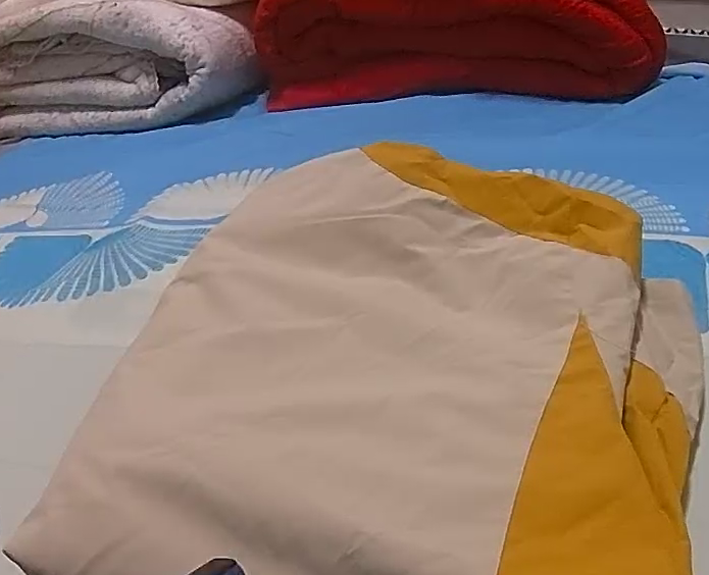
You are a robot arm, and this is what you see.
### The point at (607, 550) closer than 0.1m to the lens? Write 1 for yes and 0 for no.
0

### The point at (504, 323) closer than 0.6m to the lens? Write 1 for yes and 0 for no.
1

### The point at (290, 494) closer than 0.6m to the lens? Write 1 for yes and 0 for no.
1

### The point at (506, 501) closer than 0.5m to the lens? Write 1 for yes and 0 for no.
1

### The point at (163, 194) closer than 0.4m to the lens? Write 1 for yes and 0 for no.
0

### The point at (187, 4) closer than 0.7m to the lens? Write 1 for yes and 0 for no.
0

